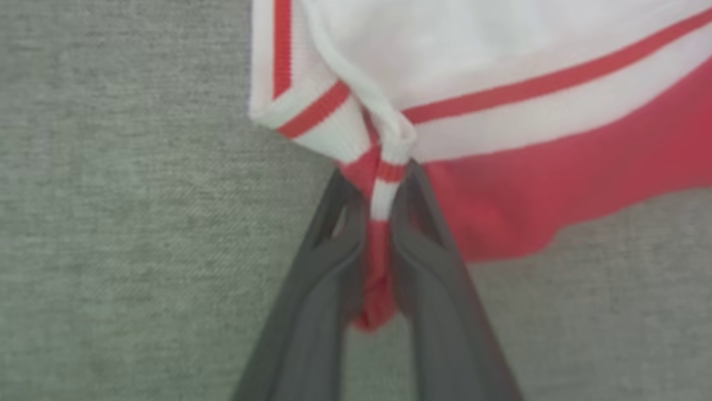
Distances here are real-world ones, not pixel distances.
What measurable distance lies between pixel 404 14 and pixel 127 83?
6.4cm

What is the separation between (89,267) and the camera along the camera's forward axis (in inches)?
4.26

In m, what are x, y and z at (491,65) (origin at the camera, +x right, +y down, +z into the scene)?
(0.032, -0.032, 0.111)

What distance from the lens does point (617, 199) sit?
0.117 metres

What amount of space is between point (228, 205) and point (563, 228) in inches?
3.08

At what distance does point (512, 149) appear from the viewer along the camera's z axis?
0.110 m

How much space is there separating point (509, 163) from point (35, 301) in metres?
0.105

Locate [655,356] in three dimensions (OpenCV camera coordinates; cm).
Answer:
(7.5, 3.9, 12.0)

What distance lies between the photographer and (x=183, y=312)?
0.110 metres

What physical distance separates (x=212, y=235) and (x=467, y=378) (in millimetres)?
67

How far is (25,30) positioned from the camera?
107 millimetres

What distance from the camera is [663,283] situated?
12.0 centimetres

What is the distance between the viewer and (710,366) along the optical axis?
0.122 meters

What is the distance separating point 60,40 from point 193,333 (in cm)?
7.0

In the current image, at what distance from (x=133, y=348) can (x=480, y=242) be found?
77 millimetres

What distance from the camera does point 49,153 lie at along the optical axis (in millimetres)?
107

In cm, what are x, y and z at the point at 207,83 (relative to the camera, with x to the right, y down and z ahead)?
(-3.3, -2.7, 11.0)

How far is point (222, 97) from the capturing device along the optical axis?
110 mm
